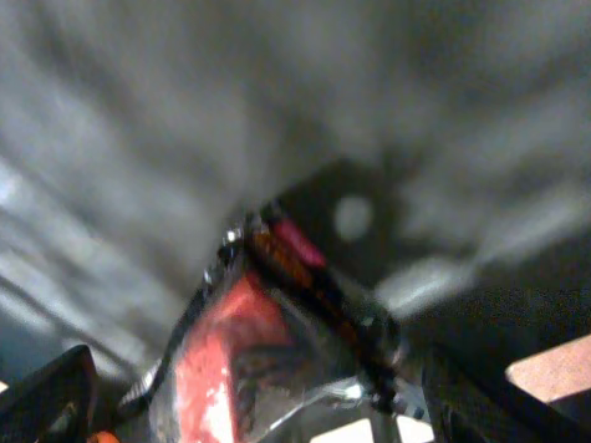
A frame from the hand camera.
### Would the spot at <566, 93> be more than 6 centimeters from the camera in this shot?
Yep.

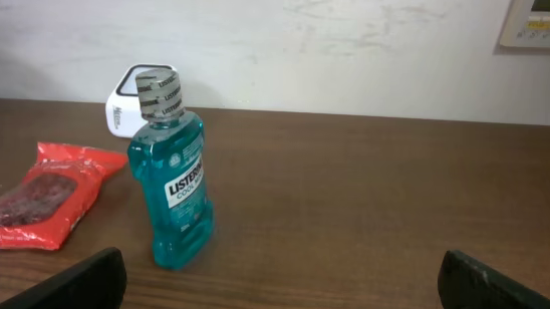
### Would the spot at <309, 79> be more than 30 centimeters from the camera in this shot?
Yep.

